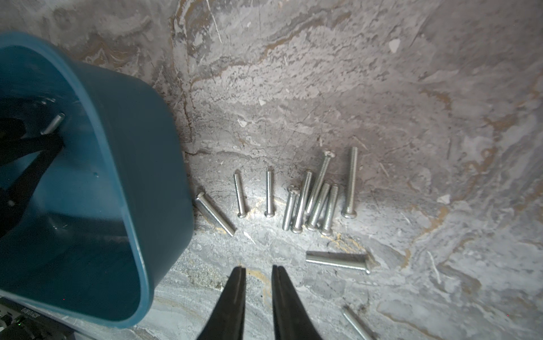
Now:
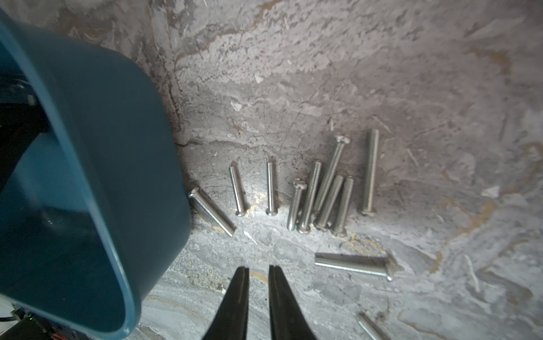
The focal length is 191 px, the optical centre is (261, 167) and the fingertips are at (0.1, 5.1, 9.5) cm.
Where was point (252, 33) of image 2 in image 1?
[258, 66]
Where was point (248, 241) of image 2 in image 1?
[247, 241]
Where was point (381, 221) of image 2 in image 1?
[360, 223]
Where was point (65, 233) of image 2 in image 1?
[68, 236]
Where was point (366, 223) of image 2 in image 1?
[348, 224]
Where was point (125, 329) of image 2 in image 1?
[138, 315]
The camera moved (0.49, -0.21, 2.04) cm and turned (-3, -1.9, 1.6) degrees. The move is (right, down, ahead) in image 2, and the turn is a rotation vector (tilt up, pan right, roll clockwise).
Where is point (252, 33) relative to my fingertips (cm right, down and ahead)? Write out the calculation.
Match in image 1: (258, 66)
Lens distortion: small
Corrected for the turn = (258, 66) rotated by (3, 1.9, -1.6) degrees = (261, 53)
Disparity in y = 53 − 33 = 20 px
Pixels from centre = 53 − 167 = -114 px
Depth = (focal length × move down − pixels from centre × move ahead) / disparity = (191 × (-0.21) − (-114) × 2.04) / 20 = (-40.11 − (-232.56)) / 20 = 192.45 / 20 = 9.6 cm
Right of the camera ≈ -0.4 cm
Down from the camera ≈ -6.4 cm
Offset = (right, down, depth) − fingertips = (-0.4, -6.4, 9.6) − (0.1, 5.1, 9.5) = (-0.5, -11.5, 0.1) cm
Would closing now pinch that exact spot? no
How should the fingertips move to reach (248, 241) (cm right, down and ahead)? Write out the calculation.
Match in image 1: (247, 241)
Lens distortion: small, but non-square pixels can throw off triangulation
Depth by eye ≈ 14.2 cm
Right of the camera ≈ -0.9 cm
Down from the camera ≈ 5.1 cm
Offset = (right, down, depth) − fingertips = (-0.9, 5.1, 14.2) − (0.1, 5.1, 9.5) = (-1.0, 0.0, 4.7) cm
Would closing now pinch that exact spot? no
